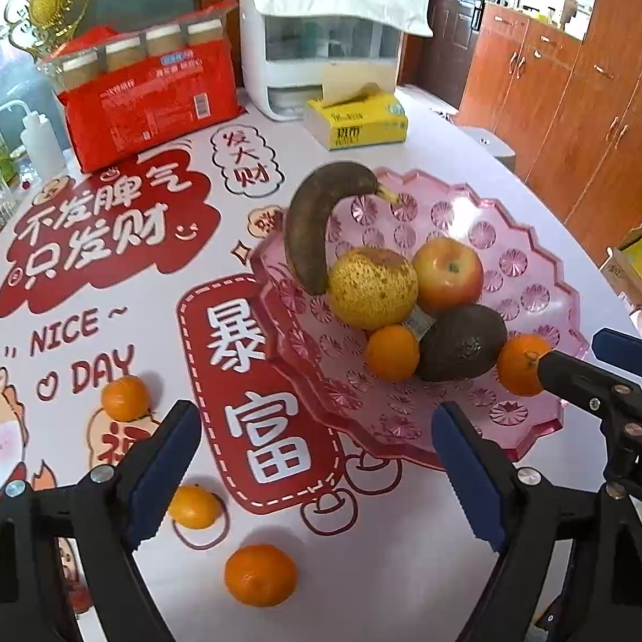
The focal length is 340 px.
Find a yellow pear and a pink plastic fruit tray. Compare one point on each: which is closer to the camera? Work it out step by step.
Yellow pear: at (372, 287), depth: about 23.7 cm
Pink plastic fruit tray: at (534, 273), depth: about 26.9 cm
Compare the depths: 23.7 < 26.9
Closer to the camera: yellow pear
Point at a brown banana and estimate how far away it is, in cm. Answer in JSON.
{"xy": [309, 229], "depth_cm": 24.6}
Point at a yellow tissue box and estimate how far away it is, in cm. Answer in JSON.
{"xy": [358, 122], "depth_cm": 41.9}
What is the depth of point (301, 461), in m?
0.230
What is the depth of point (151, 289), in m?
0.307
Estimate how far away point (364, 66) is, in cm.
39.7
